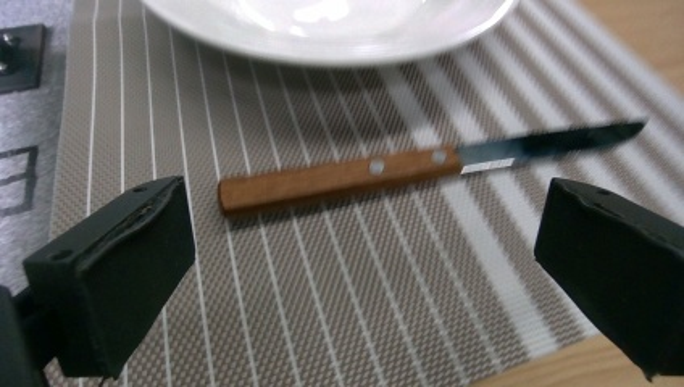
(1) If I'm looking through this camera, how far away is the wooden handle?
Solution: Roughly 13.2 cm.
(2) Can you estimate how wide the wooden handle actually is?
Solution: Roughly 1.3 cm.
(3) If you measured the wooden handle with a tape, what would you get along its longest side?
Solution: Roughly 9.6 cm.
